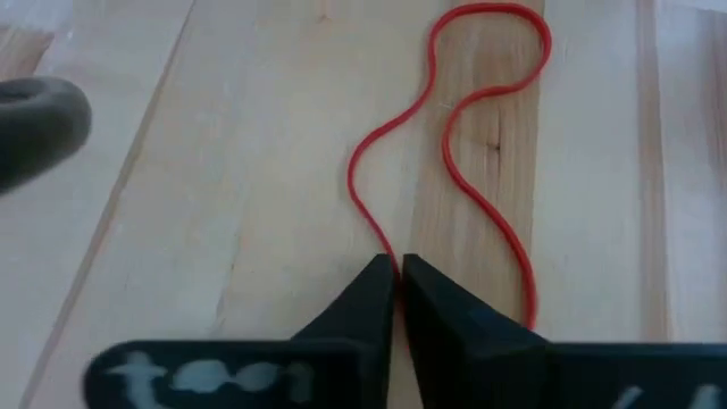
- Can you estimate how far the point at (99, 335) is from the point at (496, 238) (cm)? Leave out the unit.
= 10.7
- distance camera the point at (53, 302)
In cm, please. Leave out the unit.
= 9.4
- Say whether the point at (99, 335) is located less than 20 cm from the camera that shot this. Answer yes or no.
= Yes
- What's the depth of the point at (496, 238) in this frame (cm)? Leave out the unit.
= 10.2
